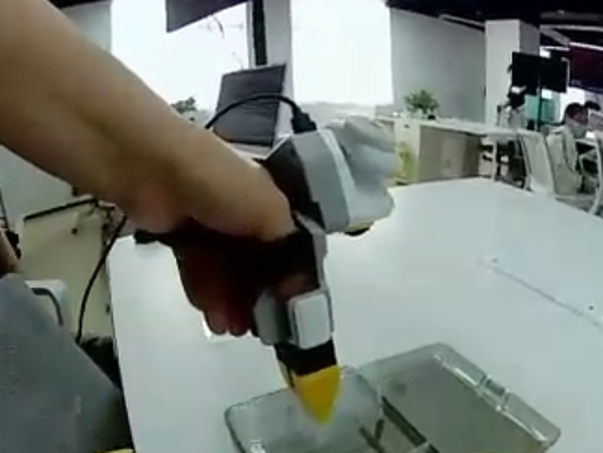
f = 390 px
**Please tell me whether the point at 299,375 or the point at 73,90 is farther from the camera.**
The point at 299,375.

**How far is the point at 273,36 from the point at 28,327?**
4.824 m.

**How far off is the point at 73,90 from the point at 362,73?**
5.332 m.

